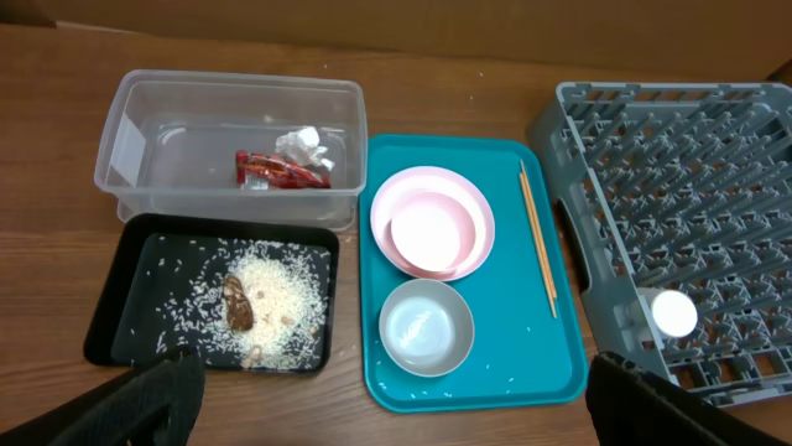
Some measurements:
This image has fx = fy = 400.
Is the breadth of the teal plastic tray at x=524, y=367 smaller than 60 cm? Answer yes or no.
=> Yes.
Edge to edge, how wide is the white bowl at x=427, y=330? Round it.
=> About 12 cm.
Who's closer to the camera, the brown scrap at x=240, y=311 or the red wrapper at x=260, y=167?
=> The brown scrap.
